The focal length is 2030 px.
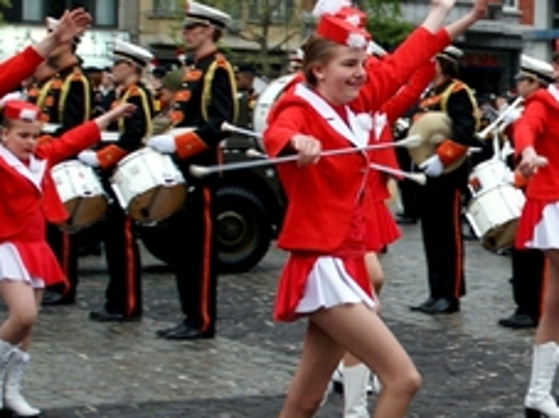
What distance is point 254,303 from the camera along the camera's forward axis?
1706 centimetres

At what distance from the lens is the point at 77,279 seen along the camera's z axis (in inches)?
720

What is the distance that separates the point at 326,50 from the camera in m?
7.77

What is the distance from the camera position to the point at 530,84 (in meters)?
14.7

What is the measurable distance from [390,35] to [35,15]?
9.91 metres

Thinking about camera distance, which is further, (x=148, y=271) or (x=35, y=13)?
(x=35, y=13)

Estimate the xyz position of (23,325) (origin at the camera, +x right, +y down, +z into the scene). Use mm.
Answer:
(-1339, 613, 10696)

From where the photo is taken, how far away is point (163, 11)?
5711 centimetres

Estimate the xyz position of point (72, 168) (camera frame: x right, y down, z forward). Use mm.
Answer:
(-1595, -312, 15805)

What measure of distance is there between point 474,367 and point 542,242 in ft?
7.89

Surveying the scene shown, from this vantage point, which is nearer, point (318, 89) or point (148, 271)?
point (318, 89)

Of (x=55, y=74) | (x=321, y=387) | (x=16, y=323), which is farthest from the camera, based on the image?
(x=55, y=74)

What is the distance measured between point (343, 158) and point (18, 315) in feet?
11.4

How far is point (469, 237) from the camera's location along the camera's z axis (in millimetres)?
25976

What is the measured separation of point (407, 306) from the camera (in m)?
17.1

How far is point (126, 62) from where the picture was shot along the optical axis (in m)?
15.7

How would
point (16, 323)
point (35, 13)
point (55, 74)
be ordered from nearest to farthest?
point (16, 323) → point (55, 74) → point (35, 13)

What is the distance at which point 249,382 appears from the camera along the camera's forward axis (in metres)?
12.4

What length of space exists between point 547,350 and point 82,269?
10260mm

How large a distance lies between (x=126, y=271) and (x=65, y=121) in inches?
49.6

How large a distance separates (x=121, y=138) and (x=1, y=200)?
435cm

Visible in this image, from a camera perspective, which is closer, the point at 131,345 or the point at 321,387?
the point at 321,387

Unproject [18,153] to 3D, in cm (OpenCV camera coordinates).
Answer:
(-142, -30, 1120)
